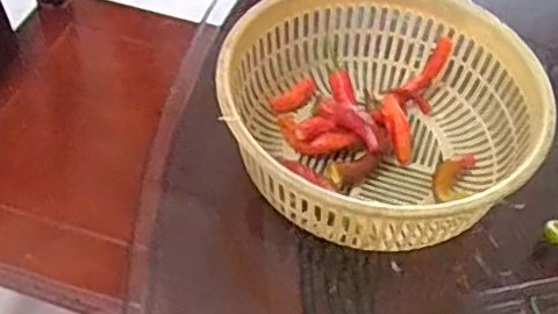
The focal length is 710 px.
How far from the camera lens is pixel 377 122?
46.3 cm

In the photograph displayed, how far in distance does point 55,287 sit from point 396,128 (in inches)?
19.78

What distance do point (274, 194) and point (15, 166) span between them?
0.671 m

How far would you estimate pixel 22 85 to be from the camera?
102.4 centimetres

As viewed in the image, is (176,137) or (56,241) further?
(56,241)

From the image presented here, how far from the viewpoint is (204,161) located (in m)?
0.463

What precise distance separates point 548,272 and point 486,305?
0.167 ft

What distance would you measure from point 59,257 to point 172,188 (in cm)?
37.8

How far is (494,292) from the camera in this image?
41.9cm

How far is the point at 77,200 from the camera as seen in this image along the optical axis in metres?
0.934

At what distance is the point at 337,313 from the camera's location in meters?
0.407

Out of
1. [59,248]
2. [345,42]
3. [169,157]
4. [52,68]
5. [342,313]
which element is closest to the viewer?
[342,313]

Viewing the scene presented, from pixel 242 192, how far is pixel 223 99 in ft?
0.247

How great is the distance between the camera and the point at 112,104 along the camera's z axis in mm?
1001

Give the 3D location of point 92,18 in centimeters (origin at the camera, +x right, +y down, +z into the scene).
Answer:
(-27.6, -20.5, 107.2)

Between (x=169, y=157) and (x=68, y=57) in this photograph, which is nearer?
(x=169, y=157)

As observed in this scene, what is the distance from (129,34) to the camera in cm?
106.6

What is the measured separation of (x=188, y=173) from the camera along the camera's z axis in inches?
18.11

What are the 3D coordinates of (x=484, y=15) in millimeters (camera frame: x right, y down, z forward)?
(138, -95, 476)

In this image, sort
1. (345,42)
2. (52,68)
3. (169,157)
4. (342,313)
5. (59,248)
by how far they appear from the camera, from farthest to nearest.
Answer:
(52,68)
(59,248)
(345,42)
(169,157)
(342,313)

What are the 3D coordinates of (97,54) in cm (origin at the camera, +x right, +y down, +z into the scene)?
(-26.4, -14.9, 105.2)

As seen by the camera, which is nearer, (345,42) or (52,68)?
(345,42)

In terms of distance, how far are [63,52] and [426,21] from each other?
2.273 ft
